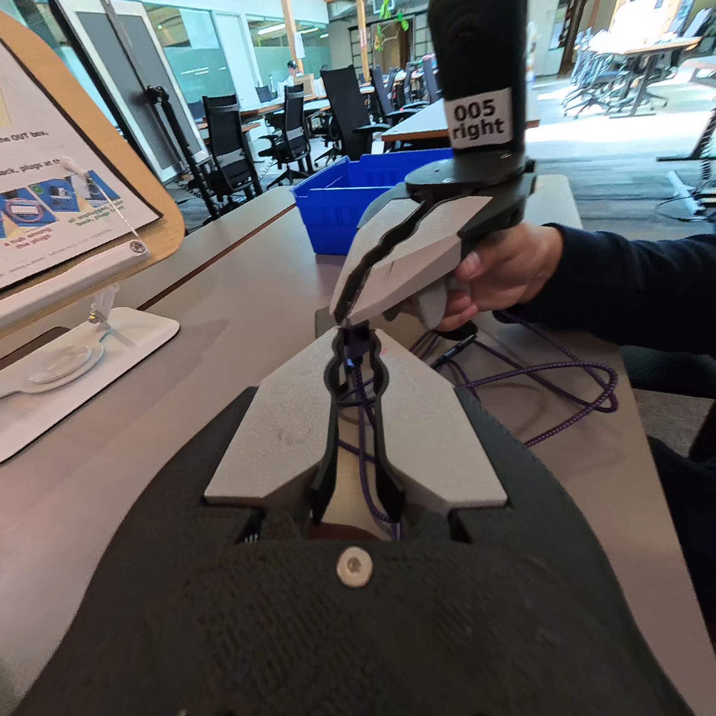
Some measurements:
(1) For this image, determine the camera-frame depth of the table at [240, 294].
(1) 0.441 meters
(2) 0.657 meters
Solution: 1
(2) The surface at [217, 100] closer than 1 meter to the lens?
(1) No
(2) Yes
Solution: 1
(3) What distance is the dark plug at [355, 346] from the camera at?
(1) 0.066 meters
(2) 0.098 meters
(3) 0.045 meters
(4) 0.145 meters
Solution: 4
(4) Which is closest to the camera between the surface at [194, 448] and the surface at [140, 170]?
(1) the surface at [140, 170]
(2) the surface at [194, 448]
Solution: 2
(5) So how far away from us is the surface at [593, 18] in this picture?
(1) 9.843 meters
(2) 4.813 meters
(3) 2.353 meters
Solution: 2
